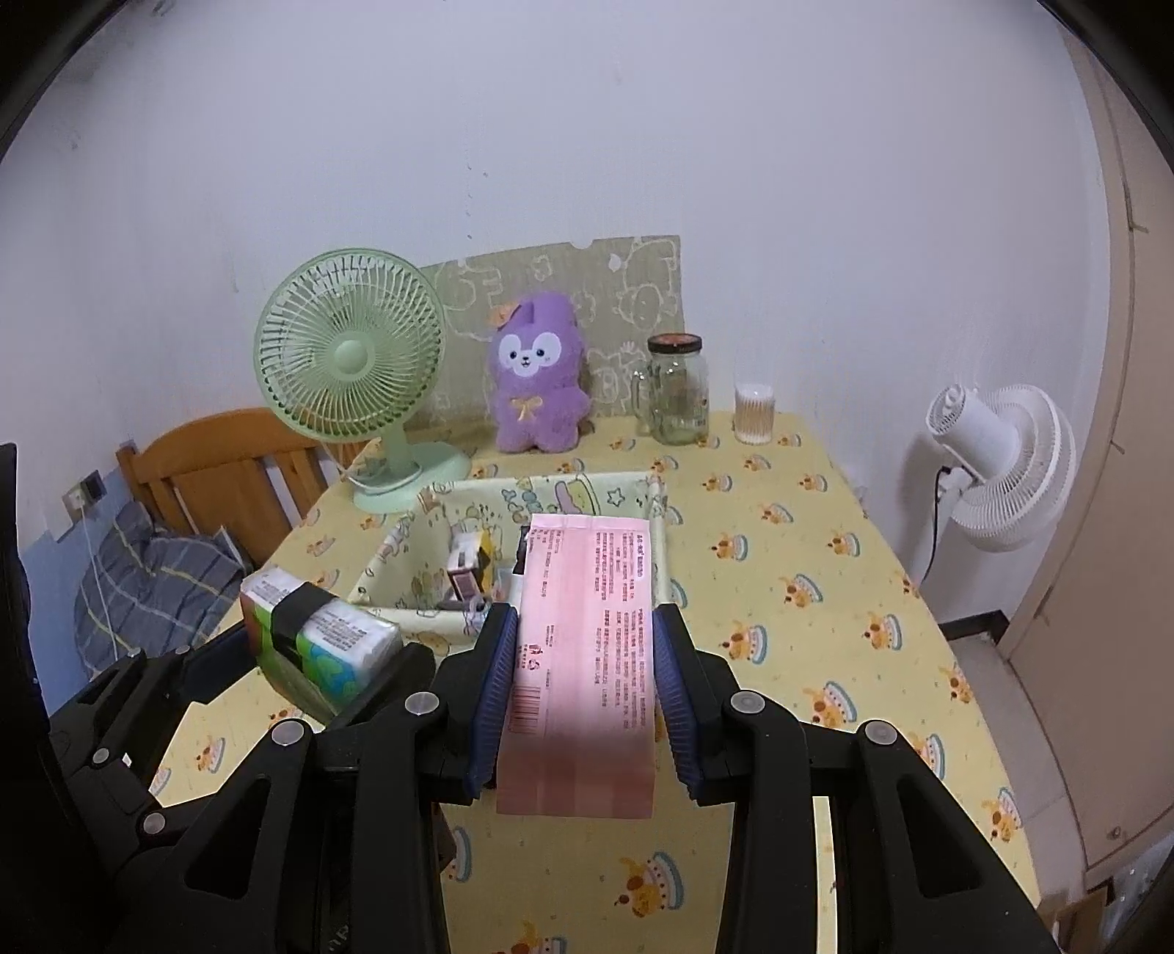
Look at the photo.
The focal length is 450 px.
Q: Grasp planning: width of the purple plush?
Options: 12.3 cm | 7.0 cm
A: 12.3 cm
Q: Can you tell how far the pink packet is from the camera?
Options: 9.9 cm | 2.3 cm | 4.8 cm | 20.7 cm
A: 9.9 cm
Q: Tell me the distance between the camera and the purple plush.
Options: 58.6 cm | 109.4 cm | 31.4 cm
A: 58.6 cm
